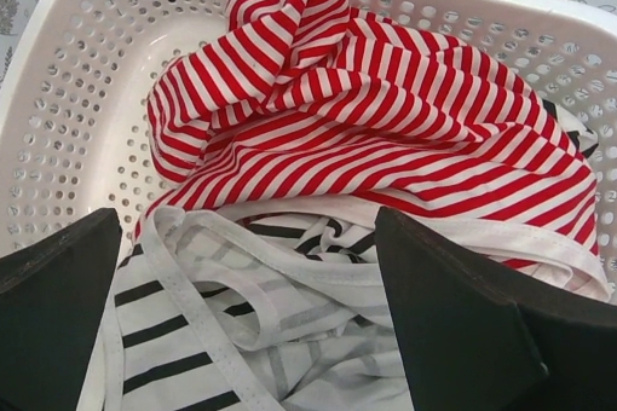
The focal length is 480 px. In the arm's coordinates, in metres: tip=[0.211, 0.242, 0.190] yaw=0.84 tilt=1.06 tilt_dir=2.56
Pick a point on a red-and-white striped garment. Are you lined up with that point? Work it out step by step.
Red-and-white striped garment: pixel (318, 98)
Spot straight below the gripper: (297, 227)
Error right in the picture: about 0.014 m
Error up in the picture: about 0.061 m
Picture right, in the arm's axes = (cos(yaw), sin(yaw)) = (cos(0.84), sin(0.84)) = (0.667, 0.745)
Picture up, in the arm's axes = (-sin(yaw), cos(yaw)) = (-0.745, 0.667)
Move = error right * picture right + error up * picture up = 0.014 * (0.667, 0.745) + 0.061 * (-0.745, 0.667) = (-0.036, 0.051) m
Goal = tip + move = (0.211, 0.242) + (-0.036, 0.051) = (0.175, 0.293) m
Length of the move = sqrt((-0.036)^2 + 0.051^2) = 0.062 m
Lined up (within 0.02 m)? 0.062 >= 0.02, so no
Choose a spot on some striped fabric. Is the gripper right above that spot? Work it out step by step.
Striped fabric: pixel (246, 341)
Spot straight below the gripper: (297, 227)
Error right in the picture: about -0.015 m
Error up in the picture: about -0.047 m
Picture right, in the arm's axes = (cos(yaw), sin(yaw)) = (cos(0.84), sin(0.84)) = (0.667, 0.745)
Picture up, in the arm's axes = (-sin(yaw), cos(yaw)) = (-0.745, 0.667)
Move = error right * picture right + error up * picture up = -0.015 * (0.667, 0.745) + (-0.047) * (-0.745, 0.667) = (0.025, -0.043) m
Goal = tip + move = (0.211, 0.242) + (0.025, -0.043) = (0.236, 0.199) m
Length of the move = sqrt(0.025^2 + (-0.043)^2) = 0.050 m
Lined up (within 0.02 m)? 0.050 >= 0.02, so no
